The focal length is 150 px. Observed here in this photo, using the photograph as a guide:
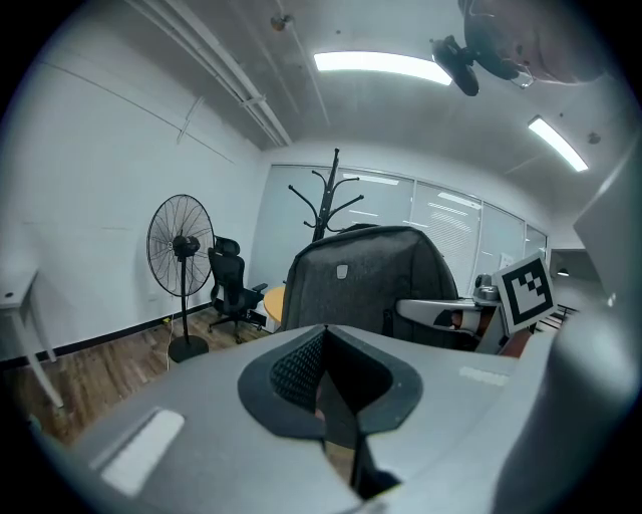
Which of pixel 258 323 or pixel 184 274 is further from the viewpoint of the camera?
pixel 258 323

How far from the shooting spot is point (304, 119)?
191.2cm

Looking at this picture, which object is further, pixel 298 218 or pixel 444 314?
pixel 298 218

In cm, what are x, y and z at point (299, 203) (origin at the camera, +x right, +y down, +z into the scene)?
(-32.3, -70.3, 202.7)

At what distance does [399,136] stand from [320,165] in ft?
3.940

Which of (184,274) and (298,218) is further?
(298,218)

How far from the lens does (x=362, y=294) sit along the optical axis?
0.219 metres

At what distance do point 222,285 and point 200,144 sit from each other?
1594mm

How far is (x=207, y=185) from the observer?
1445mm

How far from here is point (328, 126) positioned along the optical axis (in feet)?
5.973

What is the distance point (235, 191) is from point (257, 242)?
80.7 cm

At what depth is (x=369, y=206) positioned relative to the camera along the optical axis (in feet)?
5.981

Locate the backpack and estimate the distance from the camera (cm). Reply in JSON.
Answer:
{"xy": [366, 276], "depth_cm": 22.1}

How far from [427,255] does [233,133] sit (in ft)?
8.189

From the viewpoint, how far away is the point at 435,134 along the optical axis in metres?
1.514

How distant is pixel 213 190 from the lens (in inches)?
60.42

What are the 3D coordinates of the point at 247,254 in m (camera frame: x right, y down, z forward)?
(-1.163, 0.008, 2.196)

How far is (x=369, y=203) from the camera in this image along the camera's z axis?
1.822 metres
